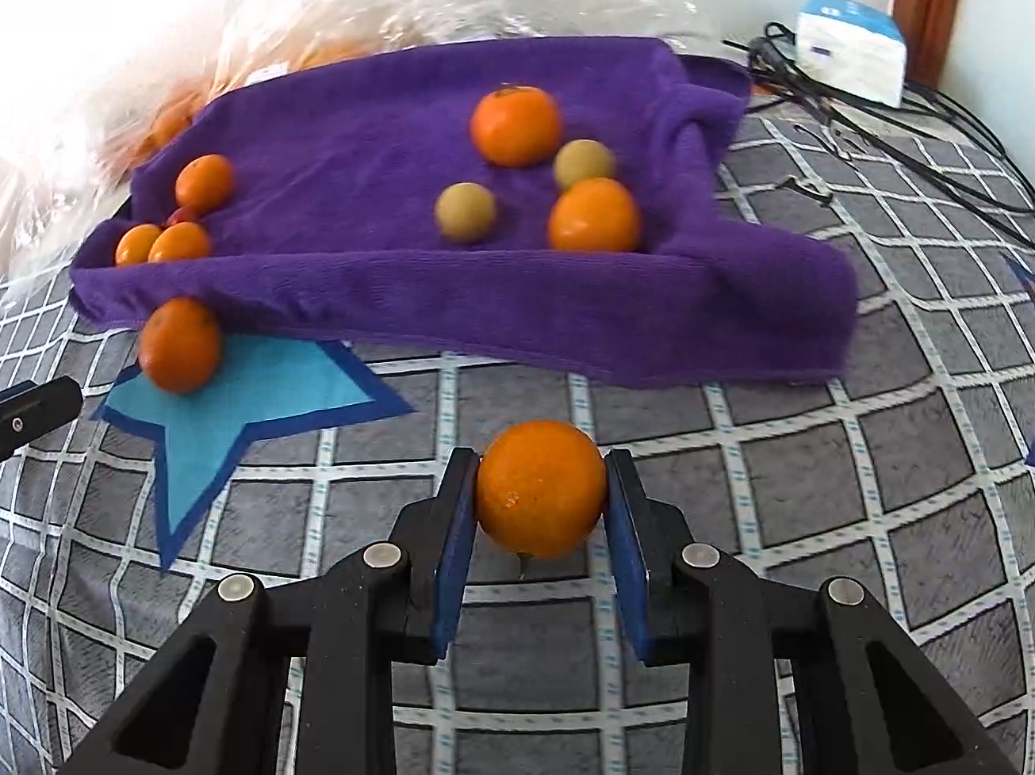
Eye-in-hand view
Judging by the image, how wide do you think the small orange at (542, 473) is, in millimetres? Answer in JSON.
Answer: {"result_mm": 29}
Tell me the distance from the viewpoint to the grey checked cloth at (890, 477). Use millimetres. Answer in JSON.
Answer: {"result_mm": 118}
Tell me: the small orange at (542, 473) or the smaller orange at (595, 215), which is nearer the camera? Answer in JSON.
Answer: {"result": "small orange"}
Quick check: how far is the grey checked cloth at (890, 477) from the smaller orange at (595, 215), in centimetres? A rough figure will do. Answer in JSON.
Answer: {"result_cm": 13}
